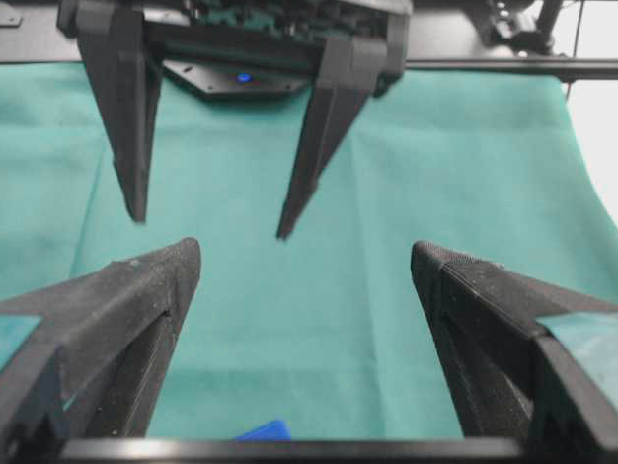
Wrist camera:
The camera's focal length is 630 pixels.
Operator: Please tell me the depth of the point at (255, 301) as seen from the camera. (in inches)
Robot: ~19.2 inches
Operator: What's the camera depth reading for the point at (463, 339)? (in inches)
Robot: ~5.5 inches
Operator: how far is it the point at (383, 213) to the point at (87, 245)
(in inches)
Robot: ~9.9 inches
